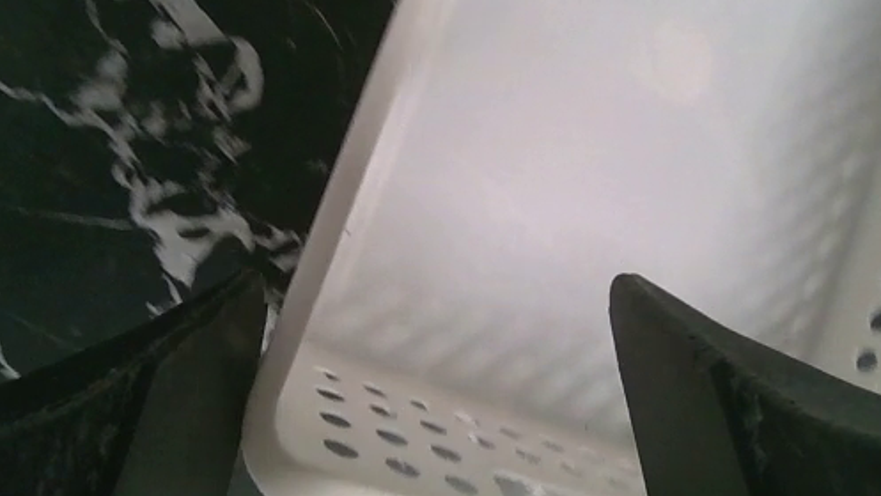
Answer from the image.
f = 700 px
Query: Looking down the gripper's axis, how far ahead of the tips is the white perforated plastic basket near <699, 52>?
Result: 4.5 in
Query: lateral offset of the white perforated plastic basket near <699, 52> from the gripper fingers?
Result: right: 3.6 in
